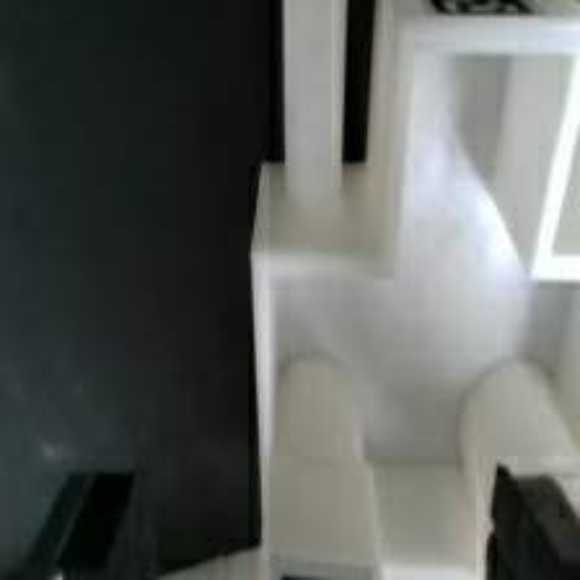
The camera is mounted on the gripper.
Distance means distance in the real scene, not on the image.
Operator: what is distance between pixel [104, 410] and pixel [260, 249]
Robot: 9.2 cm
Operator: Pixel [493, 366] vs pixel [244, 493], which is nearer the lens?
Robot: pixel [493, 366]
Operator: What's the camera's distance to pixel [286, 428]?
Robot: 12.8 cm
